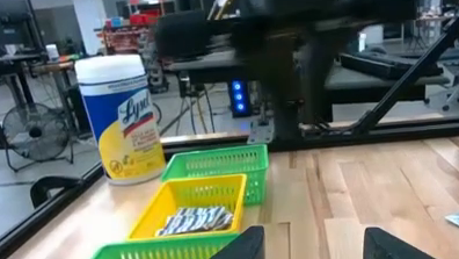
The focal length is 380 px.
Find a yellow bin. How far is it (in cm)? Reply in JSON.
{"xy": [212, 191], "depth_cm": 56.6}
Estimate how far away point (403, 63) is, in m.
1.079
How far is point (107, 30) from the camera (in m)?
4.148
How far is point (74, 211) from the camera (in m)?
0.628
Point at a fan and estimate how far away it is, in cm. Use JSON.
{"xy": [35, 127], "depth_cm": 342.1}
